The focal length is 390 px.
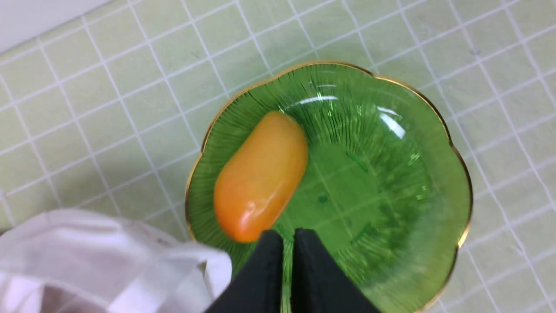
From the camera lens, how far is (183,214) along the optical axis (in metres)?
0.38

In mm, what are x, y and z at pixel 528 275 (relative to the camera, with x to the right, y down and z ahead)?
(235, 108, 371)

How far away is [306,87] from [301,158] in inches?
2.78

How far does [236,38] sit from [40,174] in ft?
0.76

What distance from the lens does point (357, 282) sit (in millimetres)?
370

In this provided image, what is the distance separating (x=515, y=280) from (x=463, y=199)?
99mm

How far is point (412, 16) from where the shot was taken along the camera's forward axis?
1.300 feet

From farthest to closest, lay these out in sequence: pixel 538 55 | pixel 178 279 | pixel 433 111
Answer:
pixel 538 55 → pixel 433 111 → pixel 178 279

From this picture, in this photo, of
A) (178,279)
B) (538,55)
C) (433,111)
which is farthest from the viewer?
(538,55)

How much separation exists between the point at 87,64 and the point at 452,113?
362mm

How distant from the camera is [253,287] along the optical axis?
0.08 meters

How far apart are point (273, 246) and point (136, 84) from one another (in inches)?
13.06

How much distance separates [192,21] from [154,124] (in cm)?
11.0

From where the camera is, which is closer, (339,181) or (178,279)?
(178,279)

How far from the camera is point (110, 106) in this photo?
1.262ft

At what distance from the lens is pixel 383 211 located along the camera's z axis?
375 millimetres

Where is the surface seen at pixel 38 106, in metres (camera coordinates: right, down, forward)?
(-0.236, -0.054, 0.385)

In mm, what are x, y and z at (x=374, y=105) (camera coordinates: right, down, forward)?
(87, -52, 364)

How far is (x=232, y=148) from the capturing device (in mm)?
353

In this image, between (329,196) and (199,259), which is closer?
(199,259)

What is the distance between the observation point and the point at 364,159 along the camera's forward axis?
380mm

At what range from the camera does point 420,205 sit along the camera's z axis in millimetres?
371
